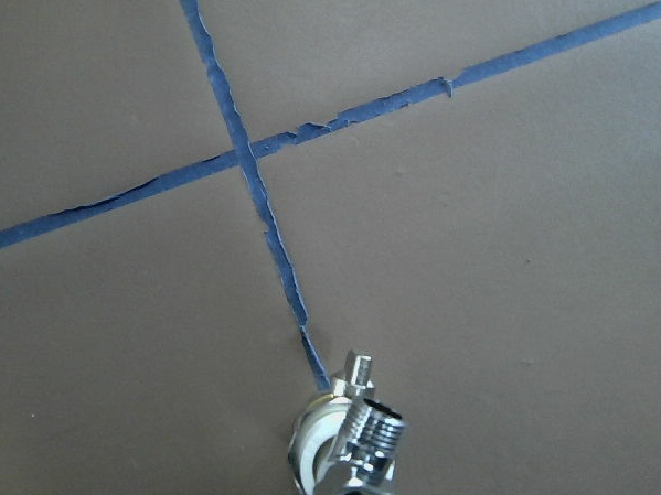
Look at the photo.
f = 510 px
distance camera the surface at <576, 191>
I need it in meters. The camera is 0.296 meters from the surface at <576, 191>.
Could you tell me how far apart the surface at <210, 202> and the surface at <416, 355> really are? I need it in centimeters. That's roughly 14.5 centimeters.
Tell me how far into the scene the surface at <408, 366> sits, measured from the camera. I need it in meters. Looks like 0.280 meters.
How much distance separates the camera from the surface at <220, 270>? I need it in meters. I'd estimate 0.288 meters.
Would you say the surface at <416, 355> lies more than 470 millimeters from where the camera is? no
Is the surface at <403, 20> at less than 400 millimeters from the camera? yes
